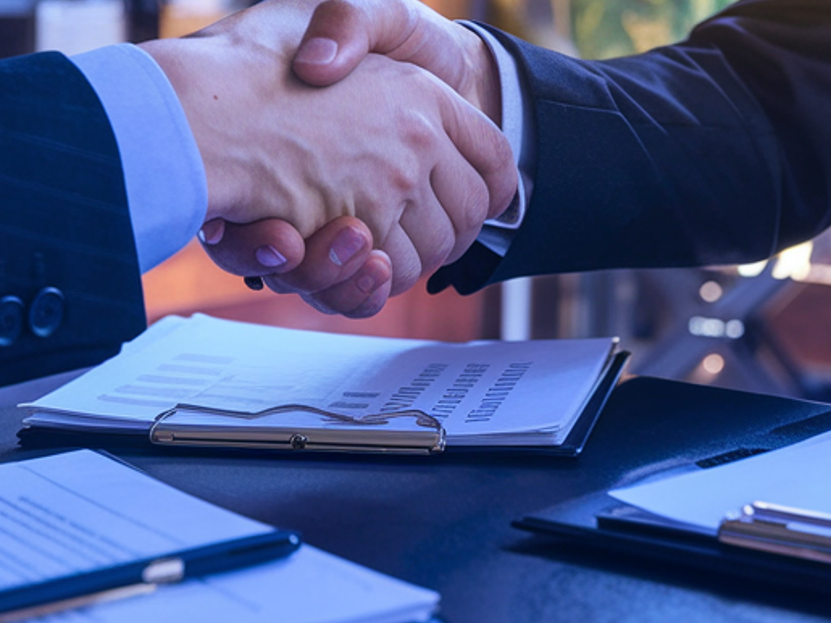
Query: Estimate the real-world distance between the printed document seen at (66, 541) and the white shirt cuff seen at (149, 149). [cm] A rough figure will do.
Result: roughly 22 cm
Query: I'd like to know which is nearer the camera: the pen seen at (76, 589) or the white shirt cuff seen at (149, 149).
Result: the pen
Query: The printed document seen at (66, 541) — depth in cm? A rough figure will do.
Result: roughly 74 cm
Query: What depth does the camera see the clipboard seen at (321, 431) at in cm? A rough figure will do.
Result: roughly 91 cm
